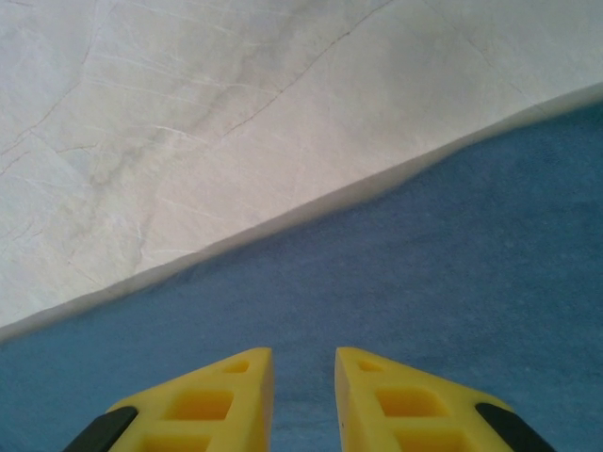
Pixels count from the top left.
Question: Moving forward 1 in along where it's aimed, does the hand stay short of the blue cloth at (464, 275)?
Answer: Yes.

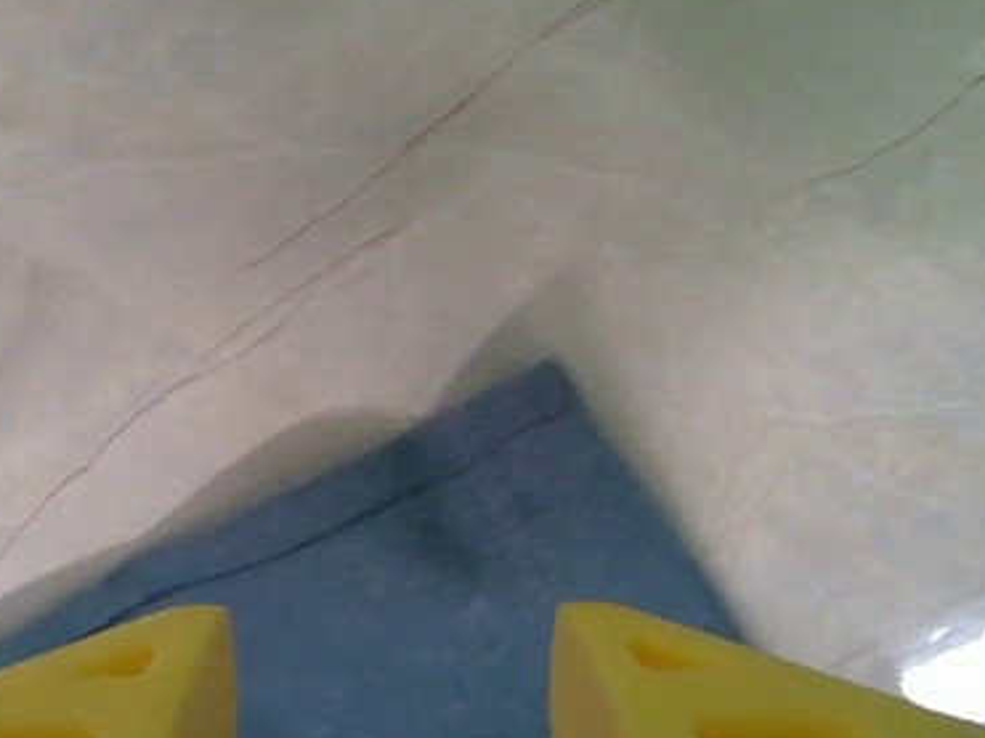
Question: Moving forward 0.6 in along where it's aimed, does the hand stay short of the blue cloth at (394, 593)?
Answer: Yes.

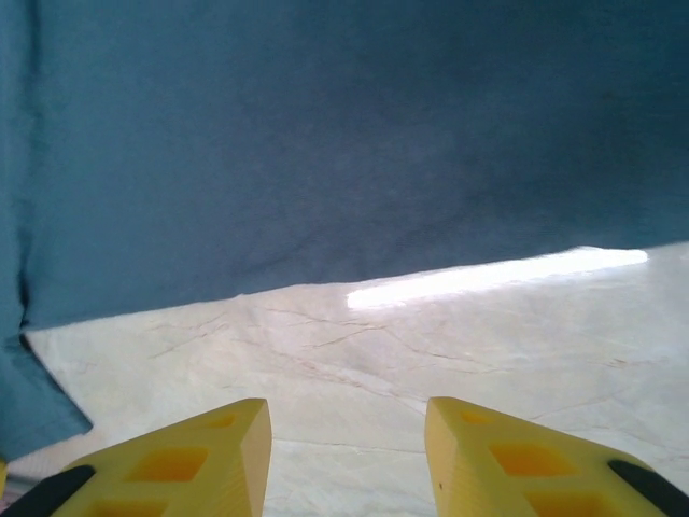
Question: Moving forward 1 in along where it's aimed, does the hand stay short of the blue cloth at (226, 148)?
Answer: Yes.

